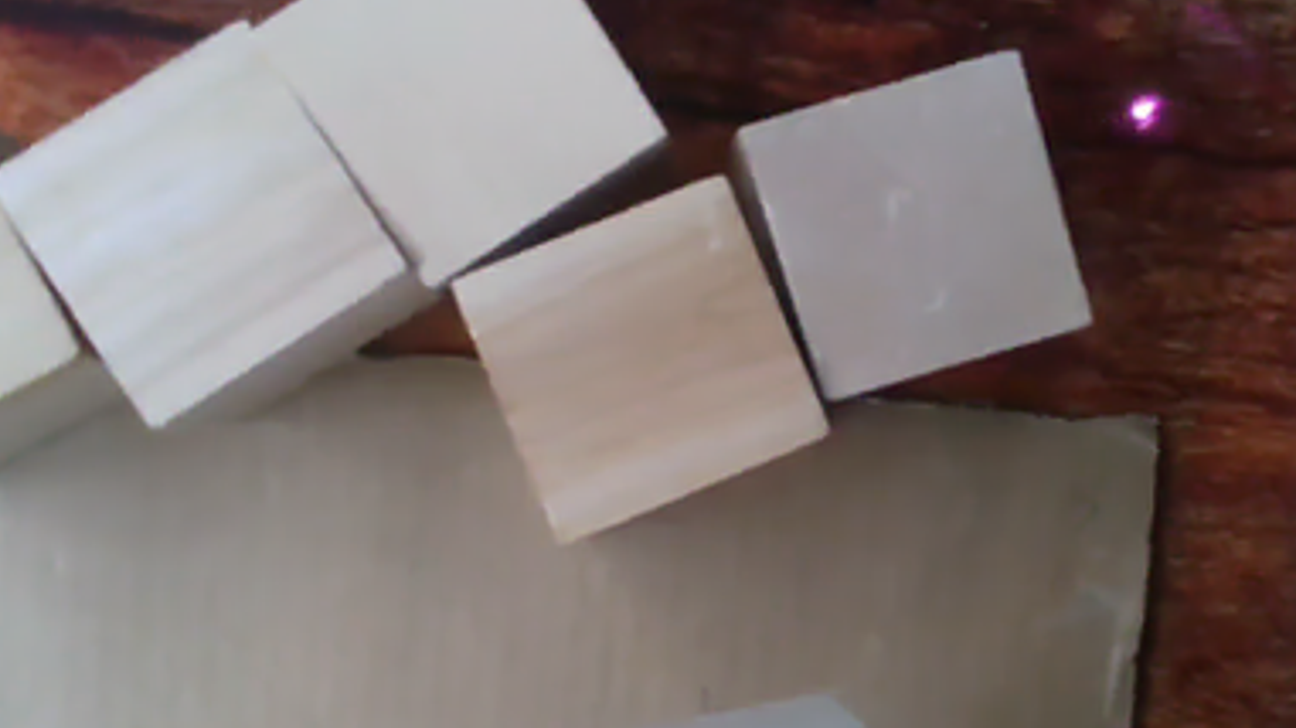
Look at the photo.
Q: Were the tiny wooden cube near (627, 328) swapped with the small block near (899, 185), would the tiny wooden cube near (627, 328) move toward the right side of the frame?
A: Yes.
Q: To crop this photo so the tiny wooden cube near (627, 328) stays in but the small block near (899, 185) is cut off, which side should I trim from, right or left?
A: Right.
